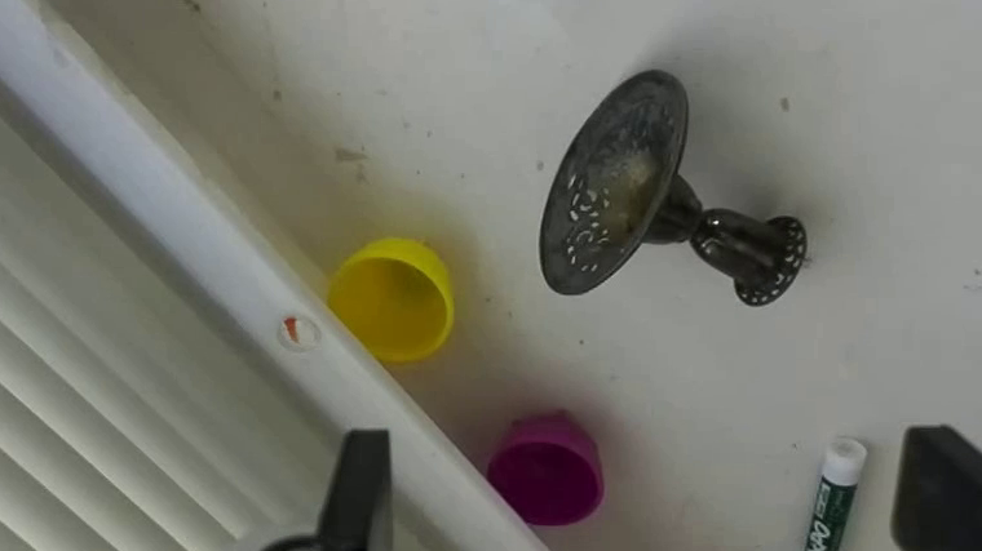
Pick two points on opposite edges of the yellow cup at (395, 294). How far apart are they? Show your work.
True size ≈ 6.1 cm
Opposite edges: (354, 253), (444, 344)
Apparent size = sqrt((444 - 354)^2 + (344 - 253)^2) = 128 px
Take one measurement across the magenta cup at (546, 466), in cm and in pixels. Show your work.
True size ≈ 6.3 cm
Opposite edges: (509, 426), (591, 514)
Apparent size = sqrt((591 - 509)^2 + (514 - 426)^2) = 120 px
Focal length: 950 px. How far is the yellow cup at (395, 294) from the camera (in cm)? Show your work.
Distance = focal length * true size / apparent size = 950 * 6.1 / 128 = 45.3 cm
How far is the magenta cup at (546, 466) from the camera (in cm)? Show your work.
Distance = focal length * true size / apparent size = 950 * 6.3 / 120 = 49.9 cm
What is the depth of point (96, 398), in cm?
36.2
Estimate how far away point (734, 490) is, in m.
0.505
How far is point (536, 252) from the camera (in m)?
0.449
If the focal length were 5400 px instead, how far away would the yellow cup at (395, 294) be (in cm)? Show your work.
Distance = focal length * true size / apparent size = 5400 * 6.1 / 128 = 257.3 cm
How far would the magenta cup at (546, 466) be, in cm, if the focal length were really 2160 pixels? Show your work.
Distance = focal length * true size / apparent size = 2160 * 6.3 / 120 = 113.4 cm
